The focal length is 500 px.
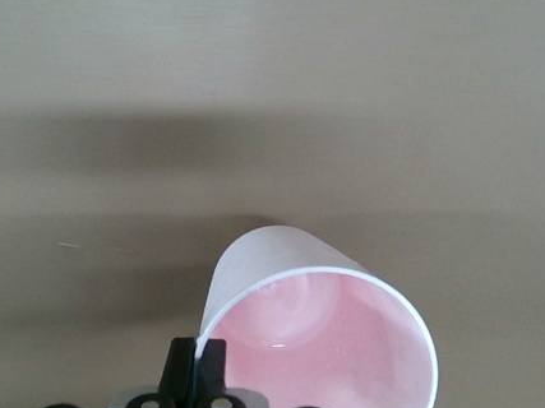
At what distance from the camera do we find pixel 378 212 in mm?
268

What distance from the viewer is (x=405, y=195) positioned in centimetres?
26.9

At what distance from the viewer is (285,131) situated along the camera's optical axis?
24.6 centimetres

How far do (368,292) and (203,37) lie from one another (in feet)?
0.441

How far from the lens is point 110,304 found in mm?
253

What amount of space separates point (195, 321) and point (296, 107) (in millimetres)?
124

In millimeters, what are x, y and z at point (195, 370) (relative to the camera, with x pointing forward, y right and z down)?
(142, -22, 48)

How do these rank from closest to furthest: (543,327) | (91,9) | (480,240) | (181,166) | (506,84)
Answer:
(91,9)
(181,166)
(506,84)
(480,240)
(543,327)

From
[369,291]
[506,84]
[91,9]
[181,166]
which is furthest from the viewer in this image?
[506,84]

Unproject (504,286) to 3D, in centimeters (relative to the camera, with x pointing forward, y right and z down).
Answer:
(29.7, 13.2, 4.7)

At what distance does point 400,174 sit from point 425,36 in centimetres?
7.0

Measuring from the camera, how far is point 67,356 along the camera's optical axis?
256 millimetres

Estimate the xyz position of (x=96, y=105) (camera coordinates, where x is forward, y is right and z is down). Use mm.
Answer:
(224, -83, -46)

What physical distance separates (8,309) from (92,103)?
11.4 cm

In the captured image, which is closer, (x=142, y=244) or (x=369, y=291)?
(x=369, y=291)

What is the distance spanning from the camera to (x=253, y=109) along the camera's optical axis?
0.786 feet

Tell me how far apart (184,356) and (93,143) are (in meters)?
0.125

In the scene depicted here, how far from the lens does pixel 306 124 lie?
247 mm

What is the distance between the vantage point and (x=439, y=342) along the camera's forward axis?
29.9cm

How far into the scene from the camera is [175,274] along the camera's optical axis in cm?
25.5

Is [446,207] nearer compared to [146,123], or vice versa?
[146,123]

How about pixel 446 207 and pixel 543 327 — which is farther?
pixel 543 327

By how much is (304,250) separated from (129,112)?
0.109 meters
